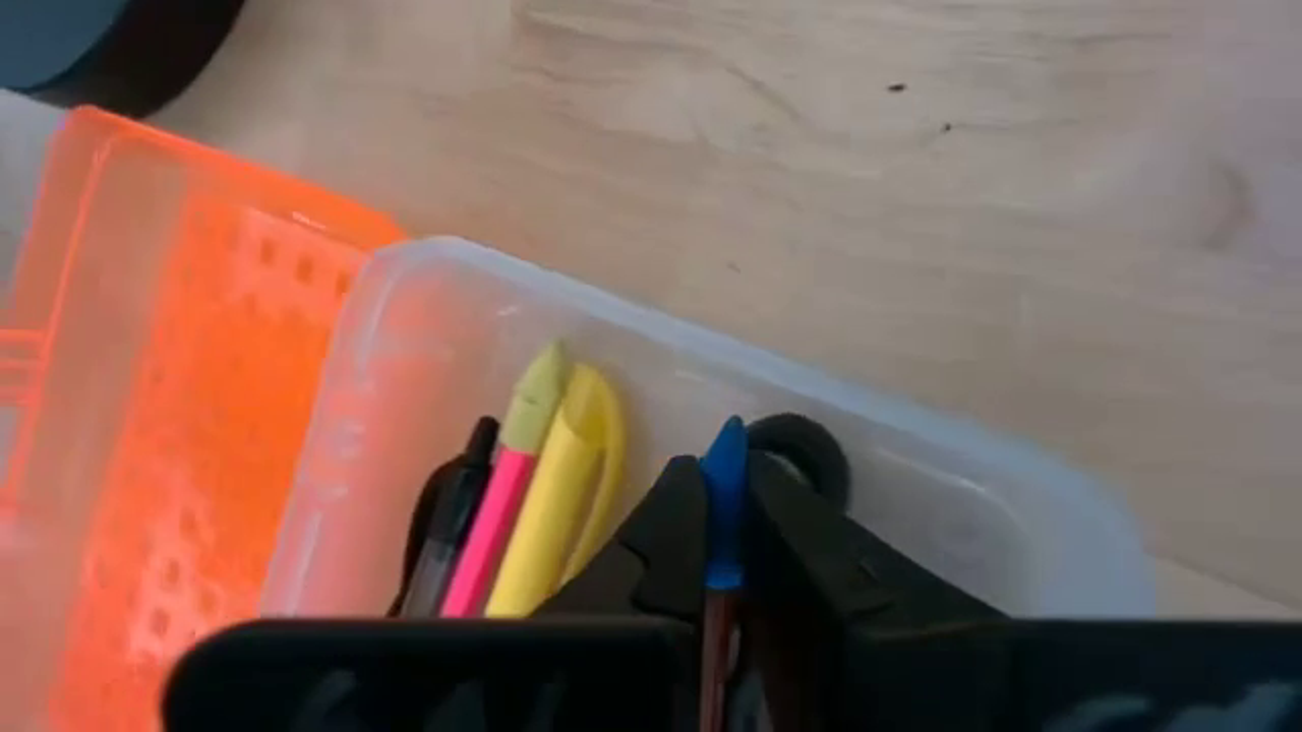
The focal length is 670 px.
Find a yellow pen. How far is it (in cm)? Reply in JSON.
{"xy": [584, 436], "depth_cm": 13.1}
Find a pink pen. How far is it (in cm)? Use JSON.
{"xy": [540, 387], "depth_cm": 13.6}
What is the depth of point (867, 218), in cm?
11.8
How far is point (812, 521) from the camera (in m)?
0.08
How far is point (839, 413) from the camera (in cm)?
11.5
